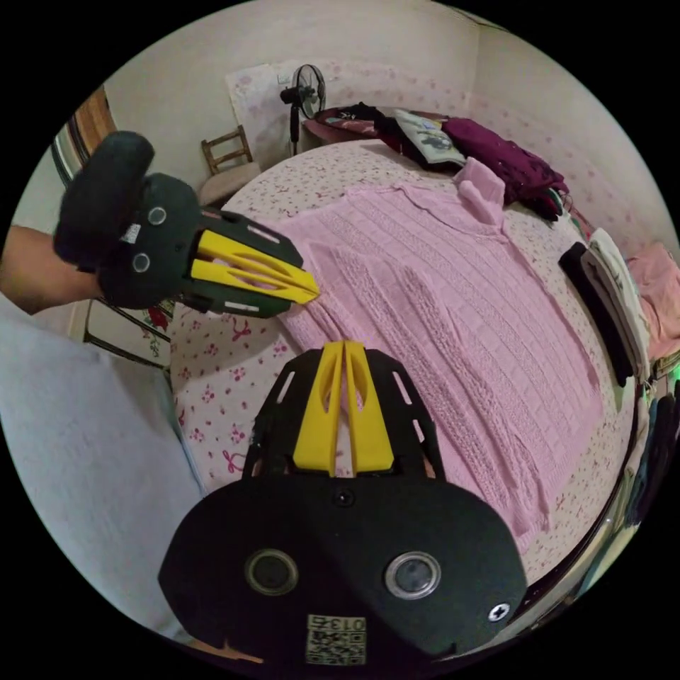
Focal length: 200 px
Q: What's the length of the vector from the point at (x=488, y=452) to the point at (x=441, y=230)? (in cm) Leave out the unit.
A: 34.2
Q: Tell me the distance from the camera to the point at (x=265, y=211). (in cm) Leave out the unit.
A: 32.6
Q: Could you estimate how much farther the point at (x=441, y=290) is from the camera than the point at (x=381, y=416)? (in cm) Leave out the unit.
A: 16.8
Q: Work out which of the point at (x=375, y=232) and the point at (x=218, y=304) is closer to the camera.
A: point at (x=218, y=304)
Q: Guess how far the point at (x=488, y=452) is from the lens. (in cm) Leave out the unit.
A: 15.8
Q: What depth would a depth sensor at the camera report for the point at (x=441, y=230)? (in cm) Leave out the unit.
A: 28.8
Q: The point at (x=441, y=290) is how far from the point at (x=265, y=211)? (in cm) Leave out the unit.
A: 35.6
